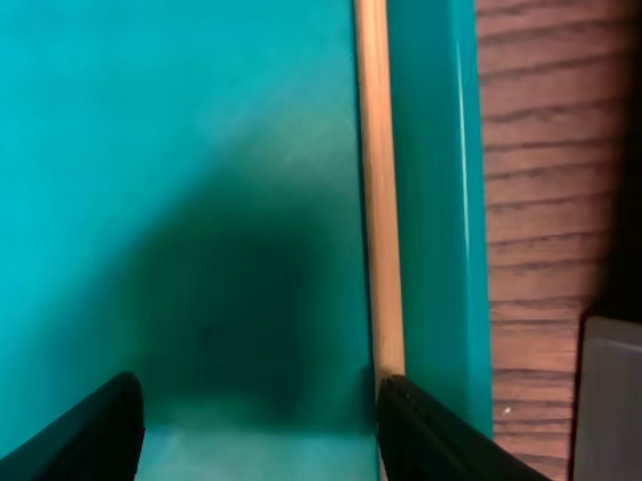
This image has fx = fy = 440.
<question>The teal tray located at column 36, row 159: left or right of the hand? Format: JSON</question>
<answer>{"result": "left"}</answer>
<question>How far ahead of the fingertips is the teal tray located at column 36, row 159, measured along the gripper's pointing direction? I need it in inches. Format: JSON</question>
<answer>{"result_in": 1.3}</answer>
